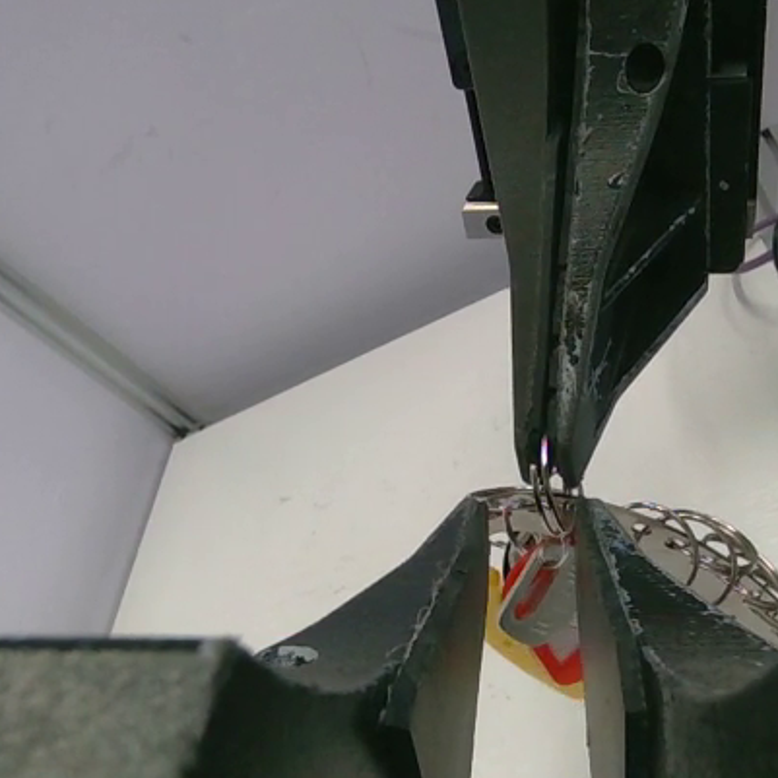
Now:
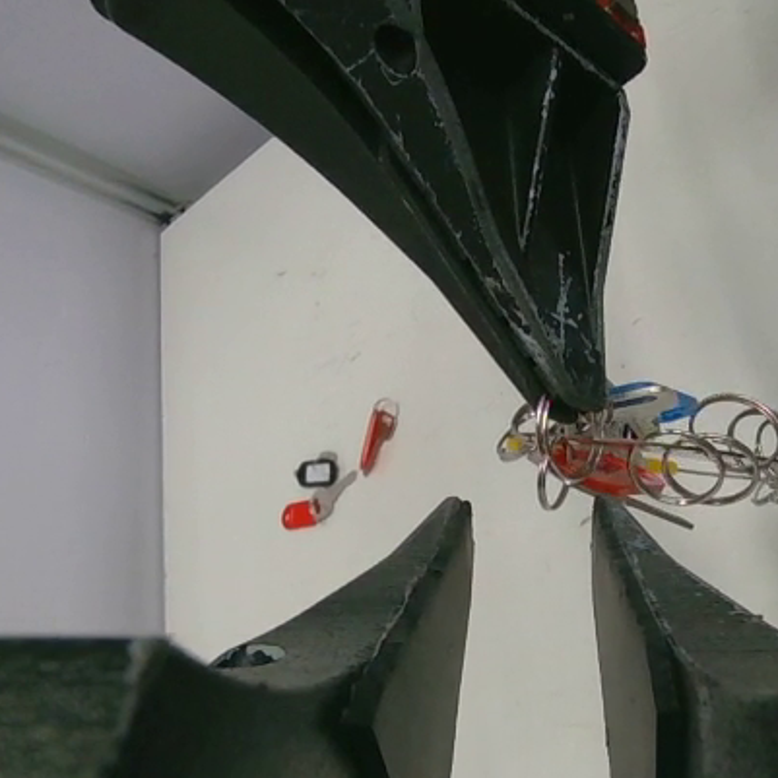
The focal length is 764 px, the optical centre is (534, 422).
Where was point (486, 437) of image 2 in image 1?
hidden
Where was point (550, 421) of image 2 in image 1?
moved
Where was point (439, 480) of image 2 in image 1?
hidden
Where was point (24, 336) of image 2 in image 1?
[10, 510]
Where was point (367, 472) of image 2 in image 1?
hidden
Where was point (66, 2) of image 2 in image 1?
[170, 240]
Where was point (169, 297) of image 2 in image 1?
[163, 503]
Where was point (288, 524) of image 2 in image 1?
hidden
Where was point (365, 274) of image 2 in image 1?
[367, 513]
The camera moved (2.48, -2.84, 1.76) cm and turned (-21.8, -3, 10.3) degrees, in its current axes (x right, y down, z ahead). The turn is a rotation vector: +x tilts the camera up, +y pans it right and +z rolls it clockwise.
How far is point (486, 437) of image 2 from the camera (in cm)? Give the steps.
In image 1: hidden, so can't triangulate
Estimated depth ≈ 53.3 cm
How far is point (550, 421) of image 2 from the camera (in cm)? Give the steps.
In image 1: it moved, so can't triangulate
Estimated depth ≈ 17.4 cm
